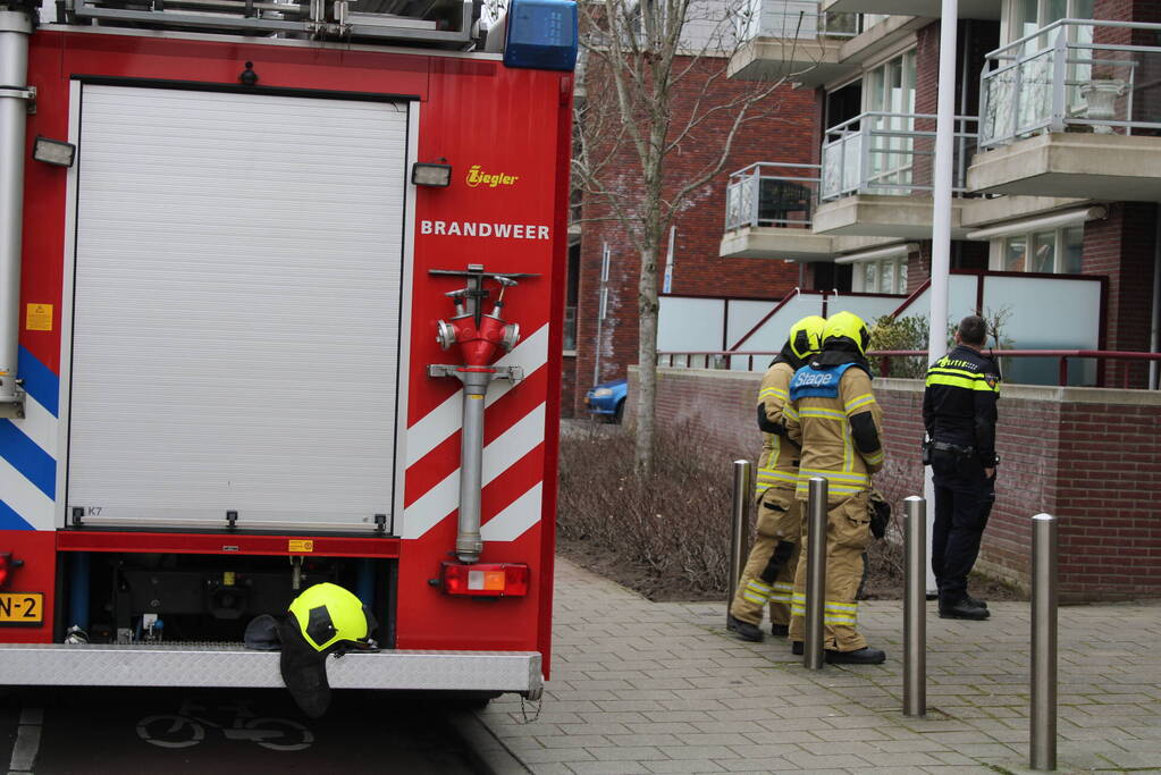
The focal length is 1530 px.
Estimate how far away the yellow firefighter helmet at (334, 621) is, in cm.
559.8
